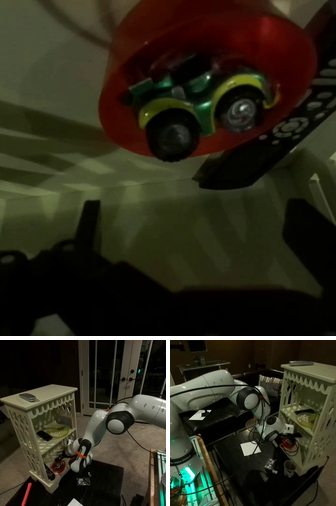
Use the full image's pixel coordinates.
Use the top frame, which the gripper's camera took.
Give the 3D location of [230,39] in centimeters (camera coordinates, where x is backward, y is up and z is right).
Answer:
(-18.1, 6.6, 3.1)

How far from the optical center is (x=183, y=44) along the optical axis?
0.606 ft

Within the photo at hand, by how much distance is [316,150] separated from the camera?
35.8cm

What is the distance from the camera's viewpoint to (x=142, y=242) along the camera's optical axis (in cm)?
34.9

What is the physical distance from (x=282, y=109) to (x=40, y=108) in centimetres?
16.2

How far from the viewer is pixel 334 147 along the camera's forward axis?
334 millimetres

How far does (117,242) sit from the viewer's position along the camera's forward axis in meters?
0.344

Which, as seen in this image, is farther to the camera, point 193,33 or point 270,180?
point 270,180

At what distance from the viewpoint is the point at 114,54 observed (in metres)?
0.172

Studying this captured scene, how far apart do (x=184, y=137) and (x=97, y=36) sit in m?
0.079

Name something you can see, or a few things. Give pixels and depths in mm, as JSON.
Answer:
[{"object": "black remote", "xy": [324, 93], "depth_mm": 248}, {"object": "red bowl", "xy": [278, 42], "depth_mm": 176}, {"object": "toy car", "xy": [197, 103], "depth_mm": 187}]

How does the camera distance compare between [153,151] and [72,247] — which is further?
[153,151]

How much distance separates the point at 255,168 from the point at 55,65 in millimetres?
223

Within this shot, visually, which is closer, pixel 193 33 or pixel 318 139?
pixel 193 33

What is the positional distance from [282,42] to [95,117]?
142 mm

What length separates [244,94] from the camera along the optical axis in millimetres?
187

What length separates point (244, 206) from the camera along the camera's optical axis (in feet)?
1.279

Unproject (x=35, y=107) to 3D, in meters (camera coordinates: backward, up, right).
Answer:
(-0.237, 0.044, -0.095)
